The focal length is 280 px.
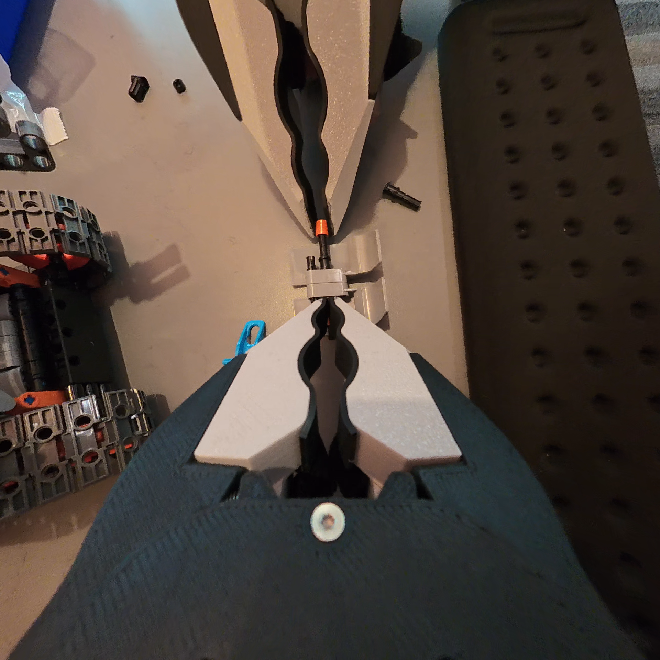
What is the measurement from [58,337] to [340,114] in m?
0.174

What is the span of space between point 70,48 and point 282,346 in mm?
315

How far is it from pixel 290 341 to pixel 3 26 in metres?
0.339

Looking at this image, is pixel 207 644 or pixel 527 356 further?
pixel 527 356

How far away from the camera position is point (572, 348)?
0.130 m

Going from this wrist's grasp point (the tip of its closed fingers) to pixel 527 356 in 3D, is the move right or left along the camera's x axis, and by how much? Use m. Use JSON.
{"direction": "right", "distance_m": 0.094}

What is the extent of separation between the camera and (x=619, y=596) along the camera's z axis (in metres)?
0.113

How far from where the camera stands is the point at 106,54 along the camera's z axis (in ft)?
0.696

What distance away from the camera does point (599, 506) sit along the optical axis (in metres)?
0.119

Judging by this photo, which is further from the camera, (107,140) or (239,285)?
(107,140)

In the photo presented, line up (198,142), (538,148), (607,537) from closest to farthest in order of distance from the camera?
(607,537) < (538,148) < (198,142)

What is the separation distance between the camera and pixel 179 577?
4.3 centimetres

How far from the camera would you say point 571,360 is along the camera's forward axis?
12.9cm

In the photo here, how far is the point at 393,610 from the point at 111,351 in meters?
0.200

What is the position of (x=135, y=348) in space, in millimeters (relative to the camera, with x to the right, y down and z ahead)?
(-121, 12, 173)

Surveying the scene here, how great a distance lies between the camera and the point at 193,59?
0.668ft

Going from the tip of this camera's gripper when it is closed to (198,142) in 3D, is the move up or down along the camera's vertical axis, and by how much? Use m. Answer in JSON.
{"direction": "up", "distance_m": 0.115}

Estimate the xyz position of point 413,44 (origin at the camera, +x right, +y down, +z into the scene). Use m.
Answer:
(0.041, -0.140, 0.136)

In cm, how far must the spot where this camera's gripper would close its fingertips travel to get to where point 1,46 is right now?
31.7

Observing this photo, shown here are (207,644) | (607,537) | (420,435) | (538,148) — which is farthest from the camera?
(538,148)

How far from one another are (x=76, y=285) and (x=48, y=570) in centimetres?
16.3

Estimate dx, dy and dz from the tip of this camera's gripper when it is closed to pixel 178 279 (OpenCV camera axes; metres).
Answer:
(-0.097, -0.017, 0.026)

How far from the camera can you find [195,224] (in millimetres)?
183

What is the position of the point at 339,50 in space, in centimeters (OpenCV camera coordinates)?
(0.4, -11.3, 11.2)

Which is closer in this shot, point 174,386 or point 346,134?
point 346,134

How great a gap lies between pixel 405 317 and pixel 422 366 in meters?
0.075

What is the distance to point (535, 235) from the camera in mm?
140
